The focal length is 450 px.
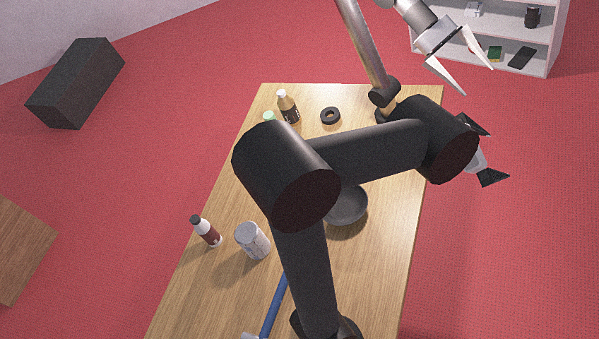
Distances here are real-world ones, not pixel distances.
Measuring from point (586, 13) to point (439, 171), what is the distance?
225.5 centimetres

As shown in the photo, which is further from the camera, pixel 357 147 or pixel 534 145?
pixel 534 145

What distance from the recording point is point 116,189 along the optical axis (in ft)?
8.704

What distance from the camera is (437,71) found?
106.0cm

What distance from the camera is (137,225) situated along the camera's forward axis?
8.022 feet

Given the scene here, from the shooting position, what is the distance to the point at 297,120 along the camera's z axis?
1570 millimetres

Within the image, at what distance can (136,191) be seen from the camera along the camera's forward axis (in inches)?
102.17

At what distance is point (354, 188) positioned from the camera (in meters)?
1.331

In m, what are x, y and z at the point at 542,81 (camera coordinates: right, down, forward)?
(1.192, -0.431, 2.211)

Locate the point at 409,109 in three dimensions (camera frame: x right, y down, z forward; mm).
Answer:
(180, -99, 738)

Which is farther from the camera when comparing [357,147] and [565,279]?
[565,279]

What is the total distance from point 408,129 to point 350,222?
0.636 metres

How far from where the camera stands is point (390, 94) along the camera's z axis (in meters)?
1.352

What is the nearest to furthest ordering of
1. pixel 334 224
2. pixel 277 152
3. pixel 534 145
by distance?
pixel 277 152
pixel 334 224
pixel 534 145

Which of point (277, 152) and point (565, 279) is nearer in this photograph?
point (277, 152)

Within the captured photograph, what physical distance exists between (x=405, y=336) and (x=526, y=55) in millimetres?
1550

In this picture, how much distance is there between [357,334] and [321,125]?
0.722 meters

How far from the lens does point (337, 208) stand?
1.336m

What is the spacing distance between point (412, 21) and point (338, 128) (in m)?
0.516

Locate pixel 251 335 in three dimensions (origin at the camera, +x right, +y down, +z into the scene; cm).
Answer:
(-12.4, 42.9, 117.0)

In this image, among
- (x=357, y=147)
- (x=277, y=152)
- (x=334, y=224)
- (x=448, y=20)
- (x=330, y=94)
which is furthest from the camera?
(x=330, y=94)

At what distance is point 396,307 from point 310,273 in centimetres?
48.3

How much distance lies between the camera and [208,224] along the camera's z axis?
132.1 centimetres
